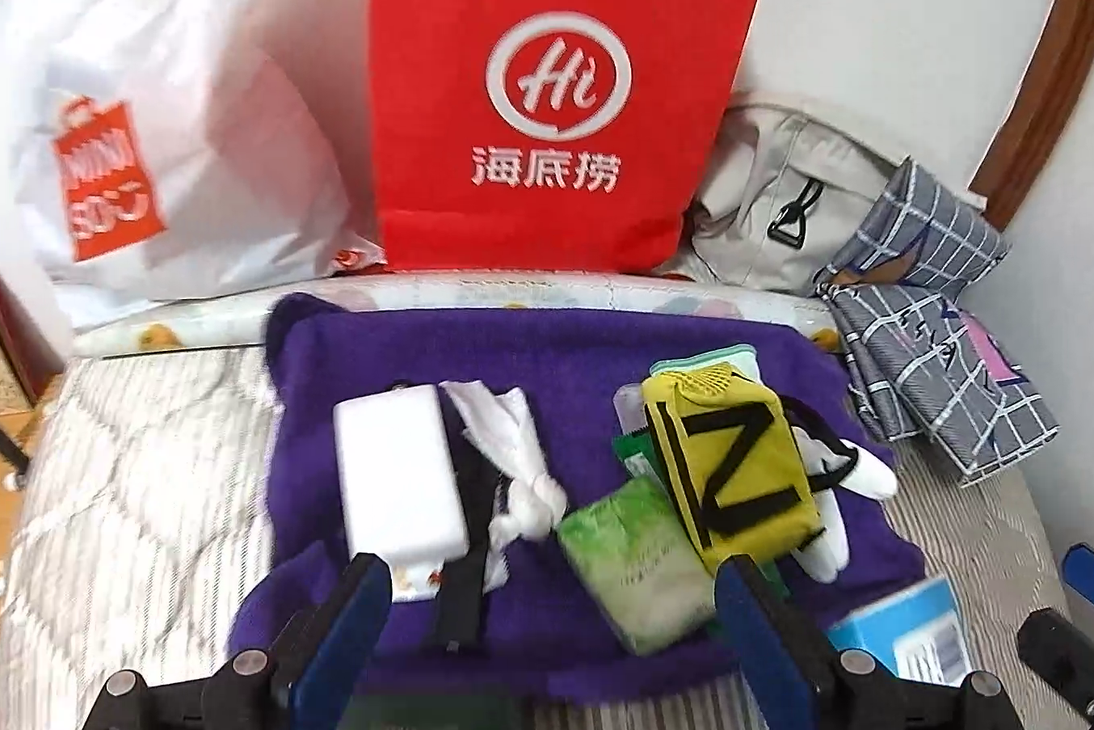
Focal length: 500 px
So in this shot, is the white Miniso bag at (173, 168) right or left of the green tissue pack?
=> Left
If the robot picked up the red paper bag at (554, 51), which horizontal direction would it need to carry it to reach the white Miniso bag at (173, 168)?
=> Left
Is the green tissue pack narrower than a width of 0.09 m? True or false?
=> True
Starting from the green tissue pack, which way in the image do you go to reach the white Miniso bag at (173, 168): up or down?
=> Up
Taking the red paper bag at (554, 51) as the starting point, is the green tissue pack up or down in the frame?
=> Down
